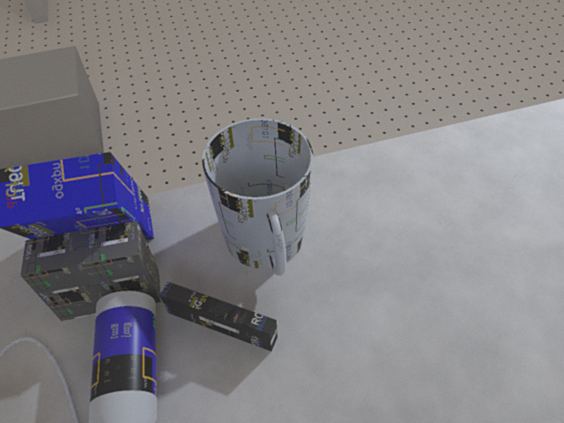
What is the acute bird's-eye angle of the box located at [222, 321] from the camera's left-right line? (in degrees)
about 21°
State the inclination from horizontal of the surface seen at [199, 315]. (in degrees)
about 90°
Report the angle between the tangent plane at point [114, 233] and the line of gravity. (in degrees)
about 90°
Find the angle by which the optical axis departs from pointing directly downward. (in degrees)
about 37°
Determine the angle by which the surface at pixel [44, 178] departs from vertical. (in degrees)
about 65°
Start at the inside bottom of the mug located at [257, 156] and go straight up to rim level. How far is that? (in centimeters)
about 12.1 cm
